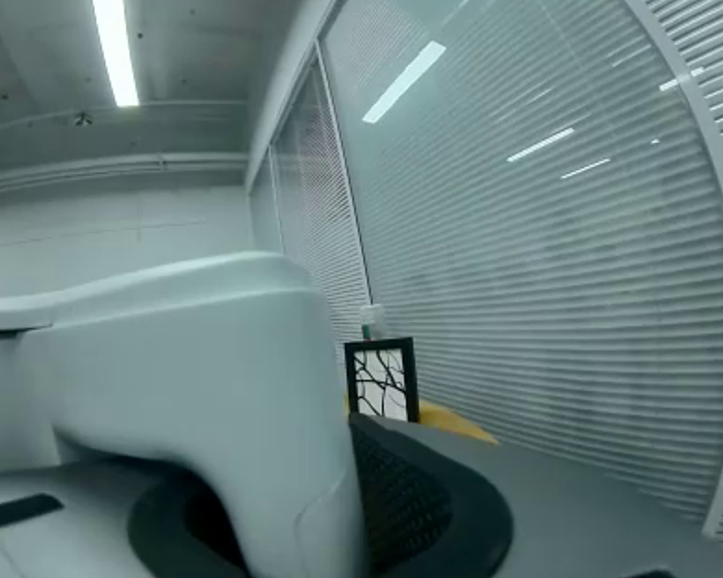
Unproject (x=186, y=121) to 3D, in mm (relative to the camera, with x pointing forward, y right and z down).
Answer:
(2742, -2138, -2115)

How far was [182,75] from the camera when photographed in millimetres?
2230

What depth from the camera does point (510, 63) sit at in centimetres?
52.8

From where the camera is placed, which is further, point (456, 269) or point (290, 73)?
point (290, 73)

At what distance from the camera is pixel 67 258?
2.148 m

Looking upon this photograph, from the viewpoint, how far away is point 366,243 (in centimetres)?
116.9

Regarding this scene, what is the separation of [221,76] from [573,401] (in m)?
3.856

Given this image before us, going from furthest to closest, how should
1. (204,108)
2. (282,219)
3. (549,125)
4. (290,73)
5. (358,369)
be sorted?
(204,108), (282,219), (290,73), (549,125), (358,369)

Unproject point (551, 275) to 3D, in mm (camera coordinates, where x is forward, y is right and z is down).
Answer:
(569, 419, -28)

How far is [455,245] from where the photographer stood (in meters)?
0.788

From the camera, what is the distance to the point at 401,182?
93.1 centimetres

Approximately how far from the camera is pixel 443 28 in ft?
2.099

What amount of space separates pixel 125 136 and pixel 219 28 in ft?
5.749

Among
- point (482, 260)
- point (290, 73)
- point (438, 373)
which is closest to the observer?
point (482, 260)

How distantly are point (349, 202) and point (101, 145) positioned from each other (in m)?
3.448

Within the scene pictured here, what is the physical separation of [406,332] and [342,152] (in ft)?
2.783

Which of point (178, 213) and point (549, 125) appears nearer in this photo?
point (549, 125)

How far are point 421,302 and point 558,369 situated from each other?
46.3 cm

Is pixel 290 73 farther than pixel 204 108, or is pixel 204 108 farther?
pixel 204 108

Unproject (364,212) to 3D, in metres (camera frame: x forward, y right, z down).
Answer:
(1.147, 0.015, -0.321)

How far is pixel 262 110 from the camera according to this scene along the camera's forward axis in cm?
222.4

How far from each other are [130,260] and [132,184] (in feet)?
3.213

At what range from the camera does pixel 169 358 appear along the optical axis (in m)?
0.055
